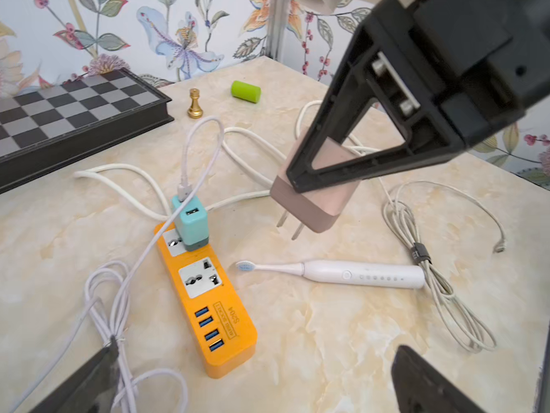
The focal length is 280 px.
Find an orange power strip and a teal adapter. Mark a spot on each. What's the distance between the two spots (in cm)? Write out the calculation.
Orange power strip: pixel (241, 337), depth ≈ 24.2 cm
Teal adapter: pixel (191, 224), depth ≈ 26.6 cm
Offset across the image ≈ 10.2 cm
Depth offset = 26.6 − 24.2 = 2.4 cm
Distance = √(offset across the image² + depth offset²) = √(10.2² + 2.4²) = 10.5 cm
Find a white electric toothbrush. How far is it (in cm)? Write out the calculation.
Location: (359, 274)
Edge pixels: (236, 266), (425, 278)
Apparent size = √((425 − 236)² + (278 − 266)²) = 189 px
Physical size ≈ 21.0 cm
Depth = focal length × physical size ÷ apparent size = 280 × 21.0 ÷ 189 = 31.1 cm
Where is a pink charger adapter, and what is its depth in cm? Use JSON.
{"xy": [315, 204], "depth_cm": 15.2}
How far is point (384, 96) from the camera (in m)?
0.117
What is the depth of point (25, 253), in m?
0.308
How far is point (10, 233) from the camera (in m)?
0.324
